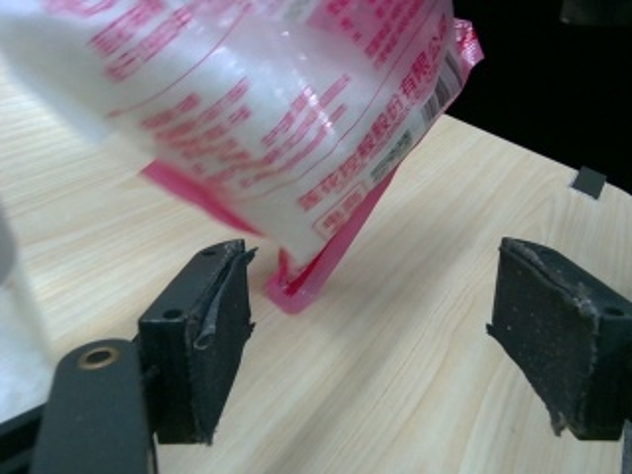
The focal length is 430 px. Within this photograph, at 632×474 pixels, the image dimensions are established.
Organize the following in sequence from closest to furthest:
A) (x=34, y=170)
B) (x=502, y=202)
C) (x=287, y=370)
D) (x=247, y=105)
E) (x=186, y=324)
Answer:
(x=186, y=324) → (x=247, y=105) → (x=287, y=370) → (x=34, y=170) → (x=502, y=202)

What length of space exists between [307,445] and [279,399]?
1.9 cm

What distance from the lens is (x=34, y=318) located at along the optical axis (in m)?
0.164

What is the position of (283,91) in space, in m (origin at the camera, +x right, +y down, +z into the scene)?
(-0.009, -0.041, 0.122)

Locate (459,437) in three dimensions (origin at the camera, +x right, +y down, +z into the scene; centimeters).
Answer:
(5.3, 7.4, 15.4)

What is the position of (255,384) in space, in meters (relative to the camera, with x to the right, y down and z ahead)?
(-0.022, 0.054, 0.158)

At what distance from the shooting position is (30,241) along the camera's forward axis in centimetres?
19.1

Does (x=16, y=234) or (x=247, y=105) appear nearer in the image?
(x=247, y=105)

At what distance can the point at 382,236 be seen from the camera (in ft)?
0.774

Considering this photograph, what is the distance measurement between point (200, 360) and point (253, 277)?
0.126 meters

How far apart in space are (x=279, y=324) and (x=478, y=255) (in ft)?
0.409

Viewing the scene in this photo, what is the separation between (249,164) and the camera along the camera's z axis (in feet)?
0.421

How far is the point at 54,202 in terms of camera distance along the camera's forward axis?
0.700 feet

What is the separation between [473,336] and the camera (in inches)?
7.55

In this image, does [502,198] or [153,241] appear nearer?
[153,241]

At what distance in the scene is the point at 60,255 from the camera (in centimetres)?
18.8

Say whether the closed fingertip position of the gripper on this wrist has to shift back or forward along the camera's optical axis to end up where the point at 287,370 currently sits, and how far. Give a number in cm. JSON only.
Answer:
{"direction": "forward", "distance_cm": 5.1}

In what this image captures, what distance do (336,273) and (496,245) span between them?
0.106 meters

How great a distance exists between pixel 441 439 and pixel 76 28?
0.166m

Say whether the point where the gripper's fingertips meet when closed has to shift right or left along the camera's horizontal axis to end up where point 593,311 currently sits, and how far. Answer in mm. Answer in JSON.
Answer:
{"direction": "right", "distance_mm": 30}

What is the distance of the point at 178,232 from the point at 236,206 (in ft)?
0.264

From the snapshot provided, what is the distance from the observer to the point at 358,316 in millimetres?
190

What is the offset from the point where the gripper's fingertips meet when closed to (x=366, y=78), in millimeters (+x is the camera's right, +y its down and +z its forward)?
(0, -58, 22)

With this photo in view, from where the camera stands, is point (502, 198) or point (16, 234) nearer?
point (16, 234)

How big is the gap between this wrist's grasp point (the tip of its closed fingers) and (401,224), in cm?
14.0

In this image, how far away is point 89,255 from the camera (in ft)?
0.627

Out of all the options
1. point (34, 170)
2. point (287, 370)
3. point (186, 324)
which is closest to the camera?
point (186, 324)
